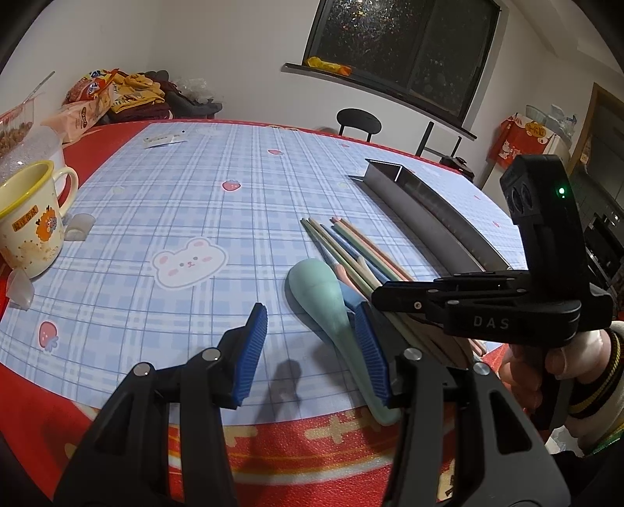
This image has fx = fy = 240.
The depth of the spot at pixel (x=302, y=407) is 12.7 centimetres.
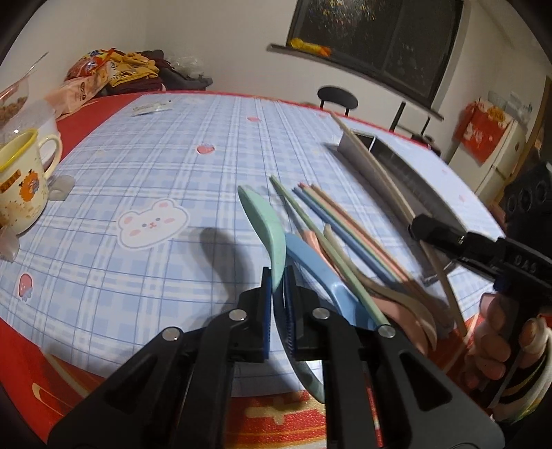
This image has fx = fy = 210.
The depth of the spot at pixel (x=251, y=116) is 39.2 centimetres.
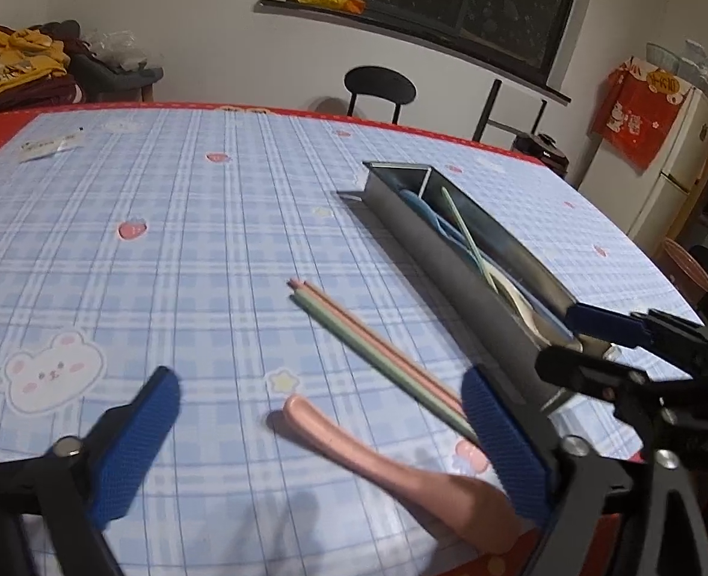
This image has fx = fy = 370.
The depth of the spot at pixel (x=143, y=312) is 20.5 centimetres.
